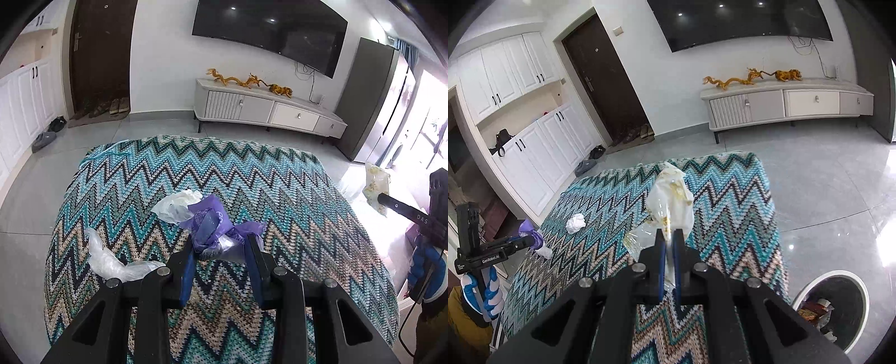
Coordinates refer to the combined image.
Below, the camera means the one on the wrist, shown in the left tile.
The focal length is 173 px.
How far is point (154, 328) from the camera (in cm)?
4.3
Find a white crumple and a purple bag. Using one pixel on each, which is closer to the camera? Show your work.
White crumple: pixel (176, 204), depth ≈ 22.1 cm
Purple bag: pixel (215, 223), depth ≈ 11.1 cm
Compare the depths: 11.1 < 22.1
Closer: purple bag
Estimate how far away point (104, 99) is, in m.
1.505
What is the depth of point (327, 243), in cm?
25.1
